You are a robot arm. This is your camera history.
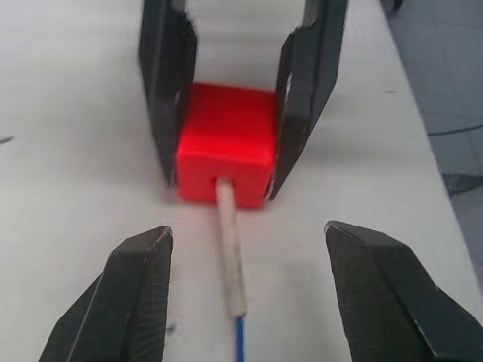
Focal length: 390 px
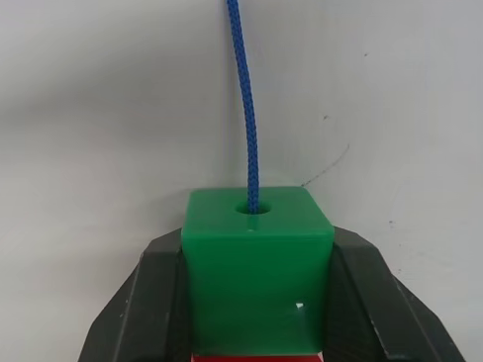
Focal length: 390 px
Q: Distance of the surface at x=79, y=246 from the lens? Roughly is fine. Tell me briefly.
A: 11 centimetres, roughly.
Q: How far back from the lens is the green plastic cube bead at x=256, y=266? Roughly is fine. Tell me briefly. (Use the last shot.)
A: Somewhere near 7 centimetres.
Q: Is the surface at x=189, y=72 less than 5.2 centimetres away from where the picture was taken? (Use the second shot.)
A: no
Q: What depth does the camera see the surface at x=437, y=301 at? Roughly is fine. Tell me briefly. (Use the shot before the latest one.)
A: About 6 centimetres from the camera.
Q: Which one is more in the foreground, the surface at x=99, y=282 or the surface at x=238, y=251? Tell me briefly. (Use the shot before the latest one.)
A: The surface at x=99, y=282, by the look of it.
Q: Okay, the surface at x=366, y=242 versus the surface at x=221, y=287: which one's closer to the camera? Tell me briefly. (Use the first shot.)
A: The surface at x=366, y=242.
